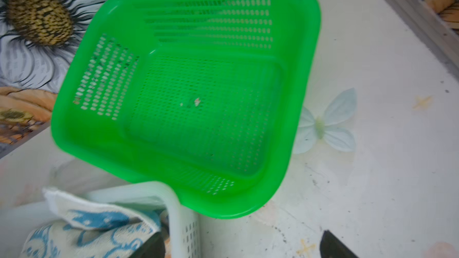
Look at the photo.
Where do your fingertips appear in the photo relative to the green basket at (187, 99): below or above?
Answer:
below
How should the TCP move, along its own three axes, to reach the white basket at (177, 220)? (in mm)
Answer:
left: 64, down: 57, forward: 62
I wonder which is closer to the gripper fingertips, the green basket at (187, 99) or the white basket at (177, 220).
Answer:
white basket
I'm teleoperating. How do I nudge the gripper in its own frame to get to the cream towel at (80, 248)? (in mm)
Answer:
left: 219, down: 138, forward: 89
